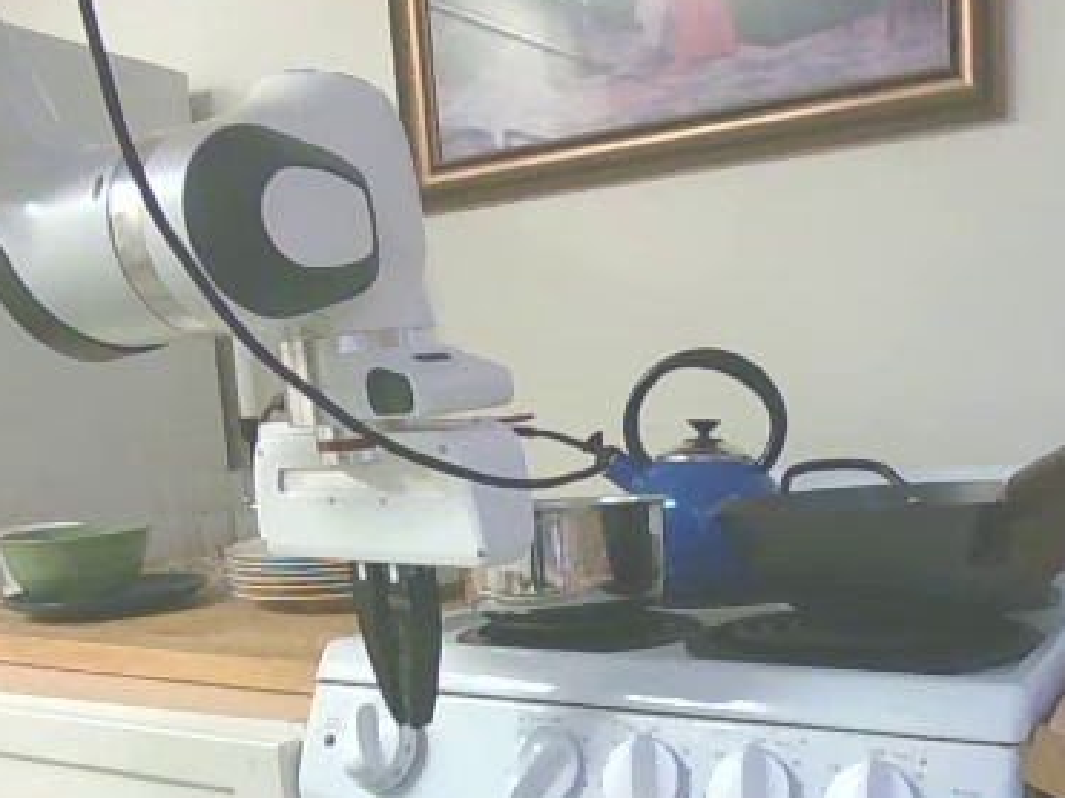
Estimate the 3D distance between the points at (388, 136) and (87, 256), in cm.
16.1
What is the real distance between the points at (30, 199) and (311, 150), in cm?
13.2
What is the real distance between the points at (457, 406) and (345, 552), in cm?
12.9
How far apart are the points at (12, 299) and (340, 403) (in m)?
0.155
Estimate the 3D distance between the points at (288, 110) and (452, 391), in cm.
15.2
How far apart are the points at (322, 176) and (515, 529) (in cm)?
19.0
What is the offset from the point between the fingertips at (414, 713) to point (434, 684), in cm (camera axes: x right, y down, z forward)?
1.2, -1.7, -0.3
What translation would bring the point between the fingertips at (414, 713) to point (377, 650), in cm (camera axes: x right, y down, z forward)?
-1.9, -3.8, -1.0
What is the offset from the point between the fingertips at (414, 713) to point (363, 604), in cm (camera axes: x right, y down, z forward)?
-2.7, -6.4, -1.1
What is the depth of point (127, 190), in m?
0.497
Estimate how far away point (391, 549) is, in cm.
61.7
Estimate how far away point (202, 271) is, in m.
0.492
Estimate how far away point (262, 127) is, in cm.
51.3
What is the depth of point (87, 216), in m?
0.508
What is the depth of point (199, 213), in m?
0.484
